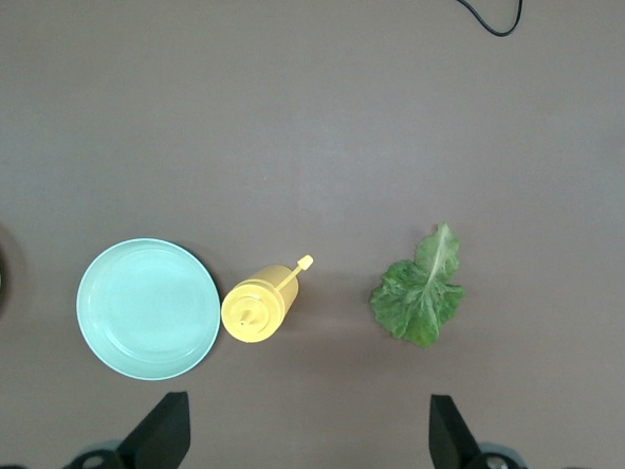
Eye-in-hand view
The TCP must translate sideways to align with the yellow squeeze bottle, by 72 millimeters to the left.
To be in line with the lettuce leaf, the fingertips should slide 117 millimeters to the right.
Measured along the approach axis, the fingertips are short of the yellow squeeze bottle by 244 millimeters.
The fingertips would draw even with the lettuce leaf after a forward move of 401 millimeters.
